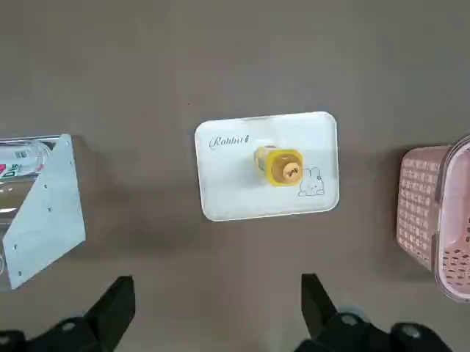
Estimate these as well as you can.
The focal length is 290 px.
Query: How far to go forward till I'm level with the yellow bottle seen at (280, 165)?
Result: 0.286 m from the fingertips.
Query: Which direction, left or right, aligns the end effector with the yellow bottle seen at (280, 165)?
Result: Right.
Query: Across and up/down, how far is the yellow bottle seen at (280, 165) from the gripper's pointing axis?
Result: Move the gripper 0.075 m to the right and 0.040 m up.
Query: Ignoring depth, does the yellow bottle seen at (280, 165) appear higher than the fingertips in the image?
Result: Yes.
